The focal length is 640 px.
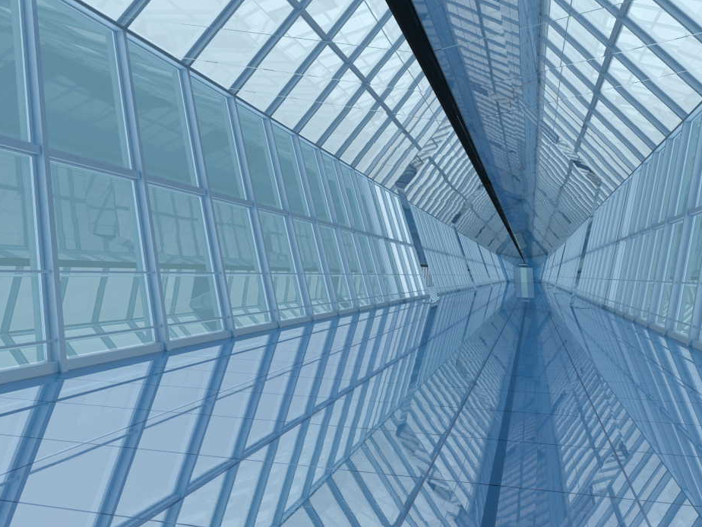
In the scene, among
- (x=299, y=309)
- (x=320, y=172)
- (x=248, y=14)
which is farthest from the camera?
(x=299, y=309)

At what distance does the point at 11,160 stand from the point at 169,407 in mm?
46787

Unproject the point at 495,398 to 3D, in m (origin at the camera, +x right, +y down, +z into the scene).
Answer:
(1.23, 1.08, 6.10)

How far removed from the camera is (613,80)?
10097 mm

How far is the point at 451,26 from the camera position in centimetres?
670

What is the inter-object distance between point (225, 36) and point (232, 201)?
13.2ft

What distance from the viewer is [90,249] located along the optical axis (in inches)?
1633

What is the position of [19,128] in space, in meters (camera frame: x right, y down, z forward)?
(-23.94, -9.42, 45.66)

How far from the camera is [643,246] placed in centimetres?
2794

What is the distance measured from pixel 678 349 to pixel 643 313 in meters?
16.5

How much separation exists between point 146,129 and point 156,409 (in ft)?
127

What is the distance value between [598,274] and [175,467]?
21.4 metres

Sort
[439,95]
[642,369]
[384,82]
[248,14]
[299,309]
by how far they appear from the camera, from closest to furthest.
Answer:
1. [248,14]
2. [642,369]
3. [384,82]
4. [439,95]
5. [299,309]

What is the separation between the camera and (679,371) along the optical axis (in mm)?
8042

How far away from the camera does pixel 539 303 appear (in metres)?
26.7

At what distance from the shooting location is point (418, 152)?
619 inches

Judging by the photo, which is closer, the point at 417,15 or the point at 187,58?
the point at 417,15

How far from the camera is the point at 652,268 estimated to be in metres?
25.7

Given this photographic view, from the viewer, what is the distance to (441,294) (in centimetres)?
3448

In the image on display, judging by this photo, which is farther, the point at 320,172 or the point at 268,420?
the point at 320,172

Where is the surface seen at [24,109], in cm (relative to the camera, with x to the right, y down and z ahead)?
(-2380, -1083, 4571)

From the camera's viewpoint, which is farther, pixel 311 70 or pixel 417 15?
pixel 311 70

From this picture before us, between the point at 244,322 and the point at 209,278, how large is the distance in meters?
3.33
